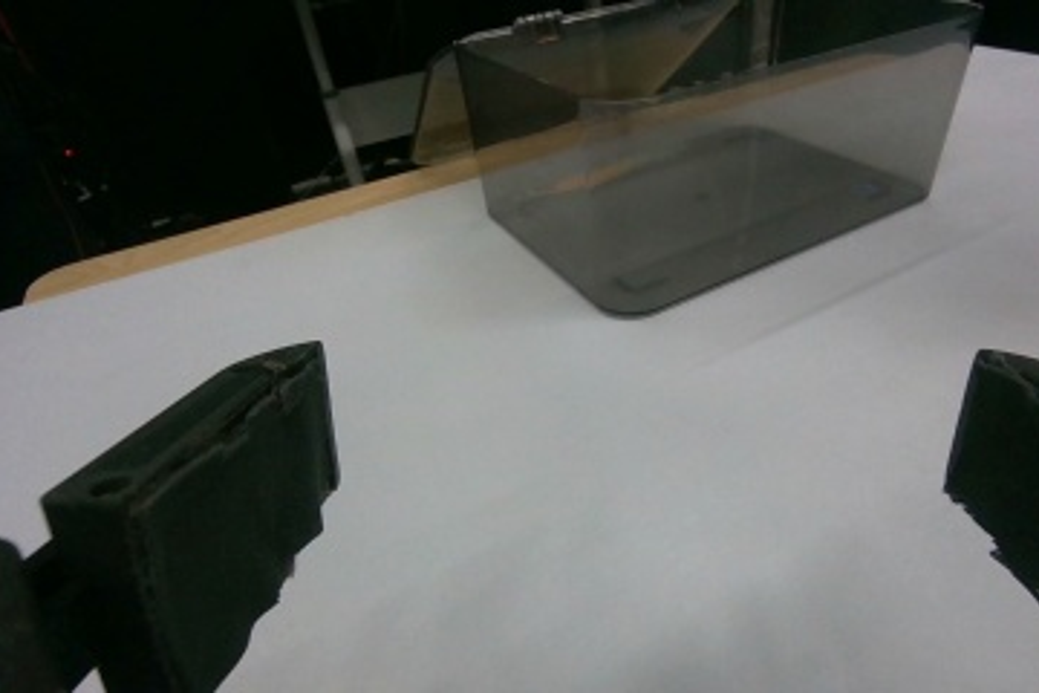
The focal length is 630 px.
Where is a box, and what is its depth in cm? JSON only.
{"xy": [702, 131], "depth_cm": 25.1}
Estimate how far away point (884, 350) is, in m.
0.261
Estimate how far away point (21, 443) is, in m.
0.257
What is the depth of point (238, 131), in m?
1.538
